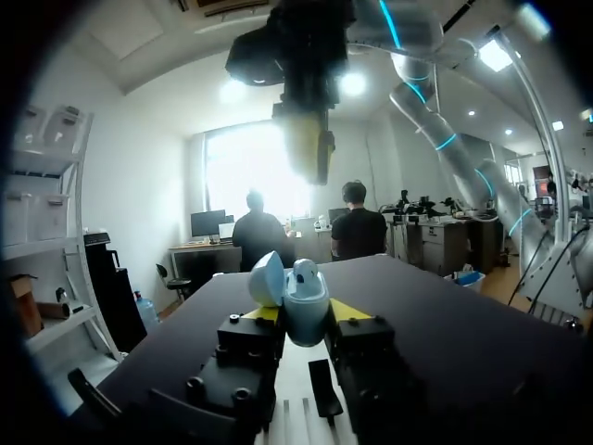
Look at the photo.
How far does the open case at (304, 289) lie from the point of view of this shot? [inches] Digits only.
4.0
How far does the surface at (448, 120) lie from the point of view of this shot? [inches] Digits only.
94.3
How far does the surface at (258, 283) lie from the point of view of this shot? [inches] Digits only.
3.8
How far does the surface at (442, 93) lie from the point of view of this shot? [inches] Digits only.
71.7
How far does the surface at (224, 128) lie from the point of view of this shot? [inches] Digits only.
105.2
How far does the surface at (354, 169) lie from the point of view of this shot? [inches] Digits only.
112.7
